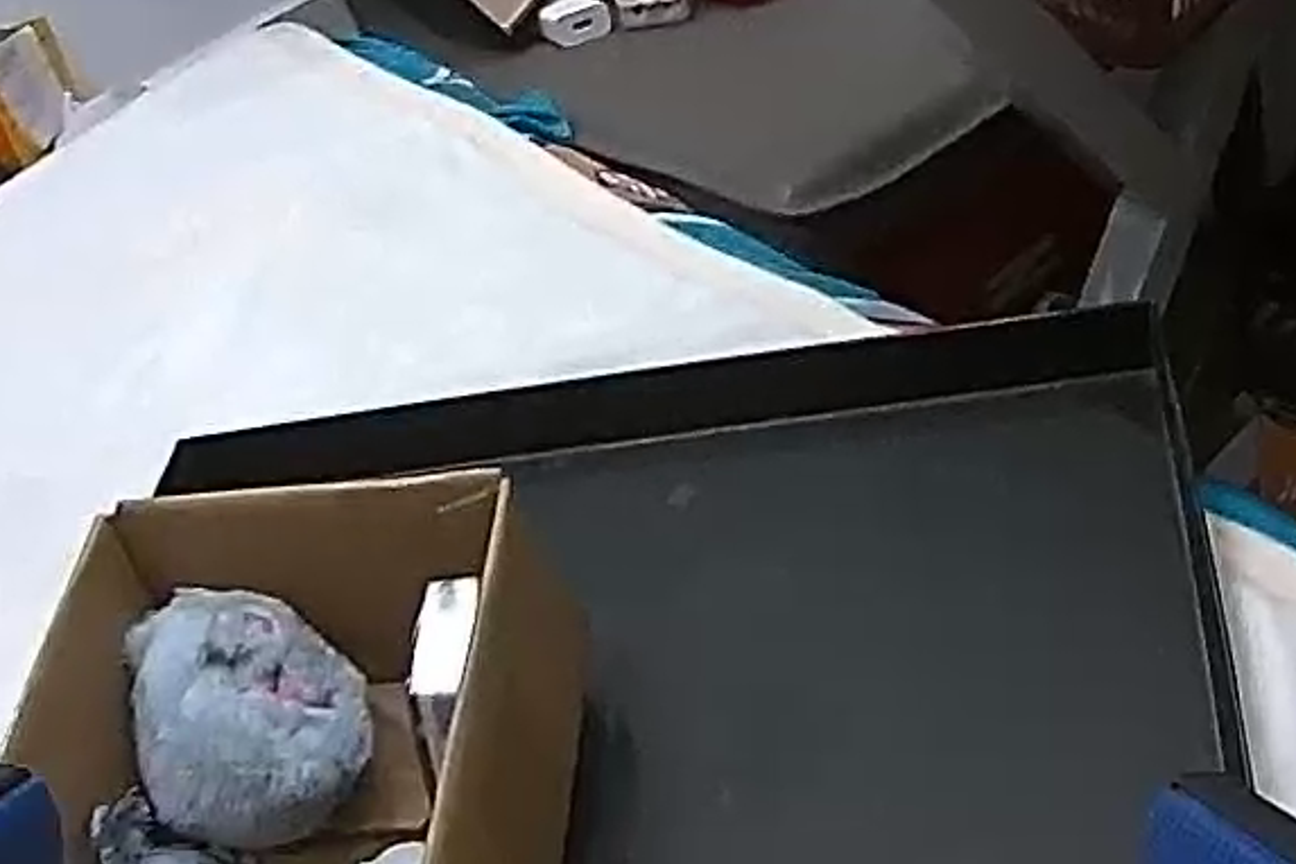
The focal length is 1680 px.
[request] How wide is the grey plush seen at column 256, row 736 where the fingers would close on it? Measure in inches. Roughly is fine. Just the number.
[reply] 3
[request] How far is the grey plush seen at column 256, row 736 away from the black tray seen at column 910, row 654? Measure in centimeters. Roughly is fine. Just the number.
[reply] 22
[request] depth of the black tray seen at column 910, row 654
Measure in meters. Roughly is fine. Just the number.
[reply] 0.56
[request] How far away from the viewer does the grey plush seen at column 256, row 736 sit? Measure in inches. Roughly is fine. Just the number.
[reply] 20
